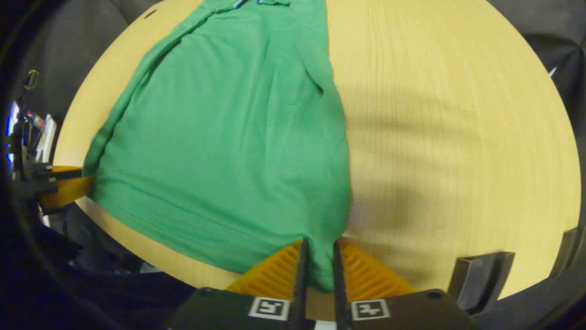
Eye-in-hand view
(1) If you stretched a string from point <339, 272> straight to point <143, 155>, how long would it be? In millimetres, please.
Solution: 214
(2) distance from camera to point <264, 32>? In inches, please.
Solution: 8.2
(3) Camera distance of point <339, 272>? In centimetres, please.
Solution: 10.1
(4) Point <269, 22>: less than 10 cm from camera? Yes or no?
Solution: No
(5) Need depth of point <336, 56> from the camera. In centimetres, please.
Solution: 19.0
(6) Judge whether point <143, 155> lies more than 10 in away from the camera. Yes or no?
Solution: No
